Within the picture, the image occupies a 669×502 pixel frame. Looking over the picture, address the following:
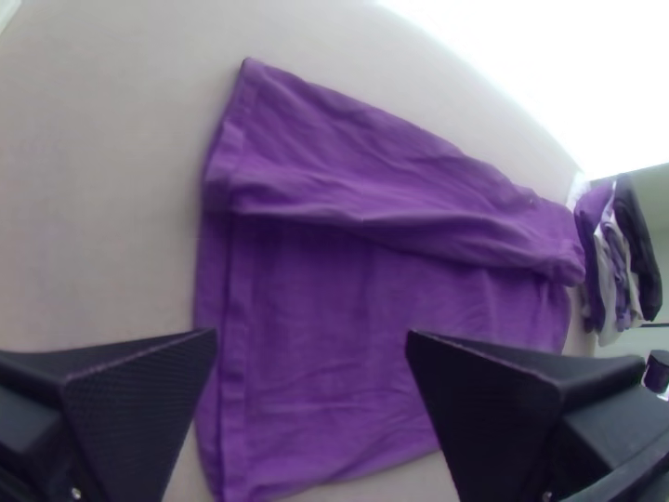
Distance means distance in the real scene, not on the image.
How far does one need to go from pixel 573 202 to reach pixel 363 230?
0.56 metres

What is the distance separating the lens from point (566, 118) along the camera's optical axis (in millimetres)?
645

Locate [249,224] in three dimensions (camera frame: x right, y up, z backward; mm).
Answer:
(-60, 19, -223)

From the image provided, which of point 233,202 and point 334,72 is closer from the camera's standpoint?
point 233,202

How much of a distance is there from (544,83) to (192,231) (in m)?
0.79

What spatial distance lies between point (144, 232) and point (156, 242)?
0.036 feet

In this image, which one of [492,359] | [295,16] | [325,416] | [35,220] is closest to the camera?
[492,359]

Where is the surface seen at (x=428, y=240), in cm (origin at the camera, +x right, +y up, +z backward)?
(8.8, 1.0, -29.2)

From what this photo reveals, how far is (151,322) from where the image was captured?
0.18 m

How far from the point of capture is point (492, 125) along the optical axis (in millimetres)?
420

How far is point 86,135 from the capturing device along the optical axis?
17.1 cm

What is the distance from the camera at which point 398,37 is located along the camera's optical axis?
34.5cm

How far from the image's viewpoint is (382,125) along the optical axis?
289 mm

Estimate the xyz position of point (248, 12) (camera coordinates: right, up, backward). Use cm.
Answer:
(-8.0, 23.9, -24.6)

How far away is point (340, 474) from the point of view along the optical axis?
9.06 inches

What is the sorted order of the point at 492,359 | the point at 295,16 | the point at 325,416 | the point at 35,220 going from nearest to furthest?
1. the point at 492,359
2. the point at 35,220
3. the point at 325,416
4. the point at 295,16

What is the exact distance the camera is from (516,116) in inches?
18.74

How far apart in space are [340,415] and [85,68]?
14.04 inches

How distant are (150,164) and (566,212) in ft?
2.01

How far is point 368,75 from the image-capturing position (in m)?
0.30

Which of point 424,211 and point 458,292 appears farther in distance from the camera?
point 458,292

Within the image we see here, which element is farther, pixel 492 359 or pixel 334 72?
pixel 334 72

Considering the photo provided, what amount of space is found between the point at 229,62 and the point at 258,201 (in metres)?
0.14
